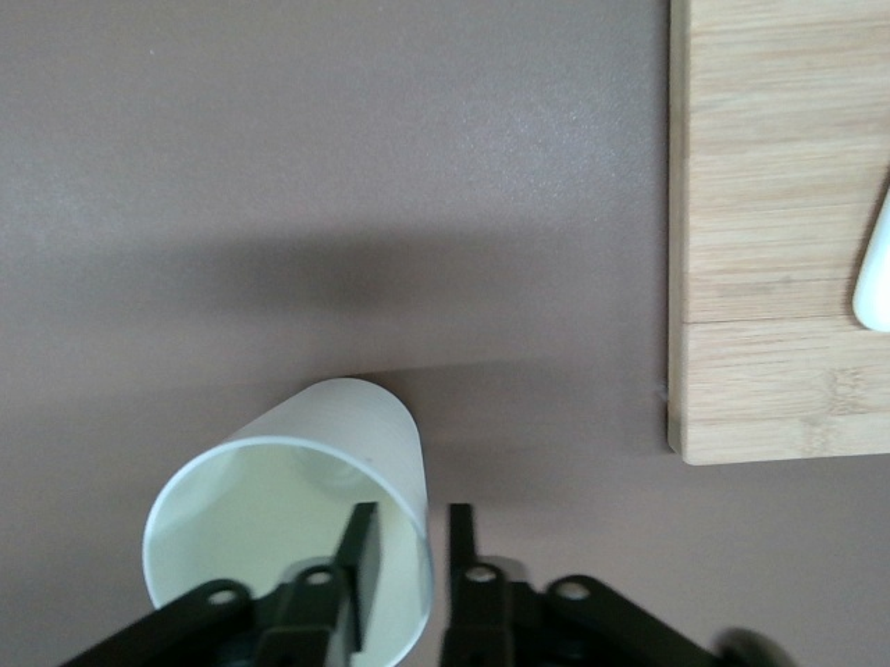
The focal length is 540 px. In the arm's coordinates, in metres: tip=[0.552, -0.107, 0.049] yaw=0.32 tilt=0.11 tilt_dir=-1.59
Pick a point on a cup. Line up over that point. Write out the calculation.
Cup: at (299, 521)
Spot straight below the gripper: (424, 455)
Offset right in the picture ≈ -0.044 m
Offset up in the picture ≈ -0.016 m
Picture right, in the arm's axes = (cos(yaw), sin(yaw)) = (cos(0.32), sin(0.32)) = (0.949, 0.315)
Picture up, in the arm's axes = (-sin(yaw), cos(yaw)) = (-0.315, 0.949)
Move = offset right × picture right + offset up × picture up = -0.044 × (0.949, 0.315) + (-0.016) × (-0.315, 0.949) = (-0.037, -0.029) m
Target = tip + move = (0.552, -0.107) + (-0.037, -0.029) = (0.515, -0.136) m
Distance to move = √((-0.037)² + (-0.029)²) = 0.047 m
Lined up already (within 0.02 m)? 0.047 ≥ 0.02, so no
